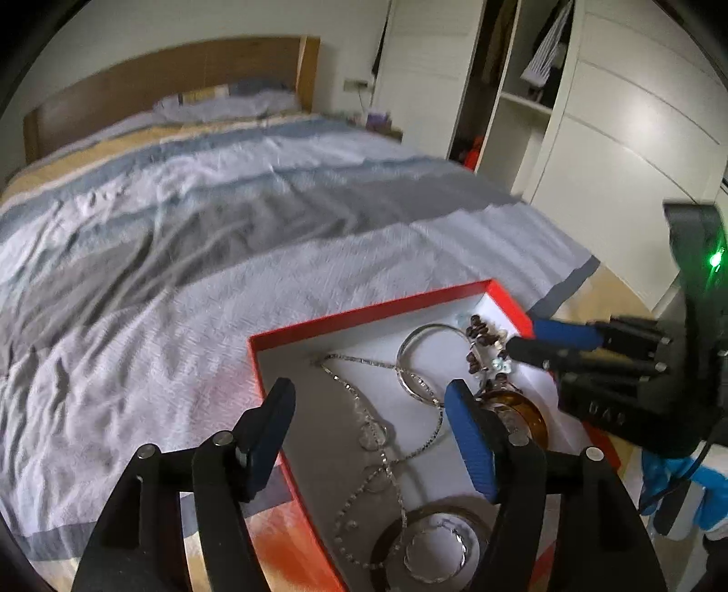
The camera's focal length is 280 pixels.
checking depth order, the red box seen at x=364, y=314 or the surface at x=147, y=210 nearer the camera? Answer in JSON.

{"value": "red box seen at x=364, y=314"}

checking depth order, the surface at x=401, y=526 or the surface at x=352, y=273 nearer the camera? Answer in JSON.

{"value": "surface at x=401, y=526"}

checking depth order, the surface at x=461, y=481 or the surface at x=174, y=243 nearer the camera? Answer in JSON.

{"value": "surface at x=461, y=481"}

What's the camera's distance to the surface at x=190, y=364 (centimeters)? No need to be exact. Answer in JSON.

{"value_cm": 17}

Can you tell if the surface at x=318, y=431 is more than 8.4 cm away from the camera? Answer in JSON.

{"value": true}

